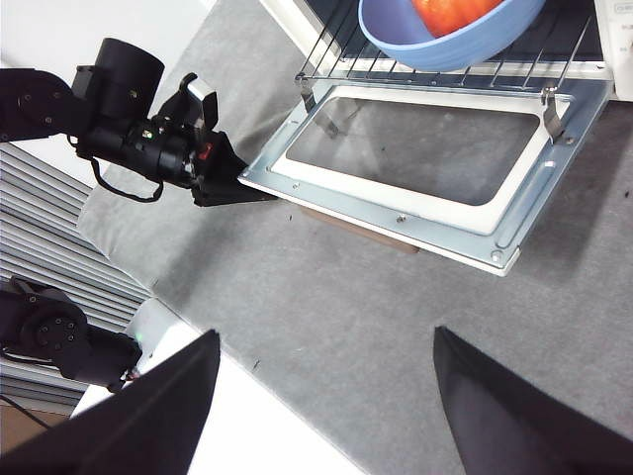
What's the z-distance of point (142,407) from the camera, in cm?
Its depth is about 8.3 centimetres.

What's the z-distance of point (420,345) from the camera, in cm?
Its depth is about 34.1 centimetres.

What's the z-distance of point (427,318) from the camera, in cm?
Its depth is about 34.7 centimetres.

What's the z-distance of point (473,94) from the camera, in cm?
Its depth is about 37.4 centimetres.

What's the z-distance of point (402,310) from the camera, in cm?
Its depth is about 36.2 centimetres.

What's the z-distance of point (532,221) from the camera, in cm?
Its depth is about 27.8 centimetres.

